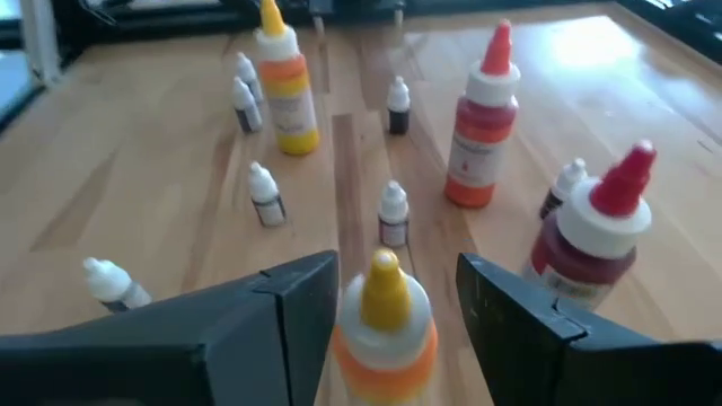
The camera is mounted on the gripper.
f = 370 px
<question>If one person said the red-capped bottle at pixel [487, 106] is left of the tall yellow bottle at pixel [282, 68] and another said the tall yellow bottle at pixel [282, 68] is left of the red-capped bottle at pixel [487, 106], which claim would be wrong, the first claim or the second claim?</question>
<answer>the first claim</answer>
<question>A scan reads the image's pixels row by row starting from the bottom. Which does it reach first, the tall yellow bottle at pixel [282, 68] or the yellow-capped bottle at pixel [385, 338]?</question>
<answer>the yellow-capped bottle</answer>
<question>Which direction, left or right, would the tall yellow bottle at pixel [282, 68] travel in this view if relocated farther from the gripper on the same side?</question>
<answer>left</answer>
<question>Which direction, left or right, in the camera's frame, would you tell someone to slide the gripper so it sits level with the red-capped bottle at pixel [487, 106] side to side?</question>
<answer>right</answer>
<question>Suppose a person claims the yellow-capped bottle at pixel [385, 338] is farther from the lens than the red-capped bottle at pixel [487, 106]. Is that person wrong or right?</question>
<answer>wrong</answer>
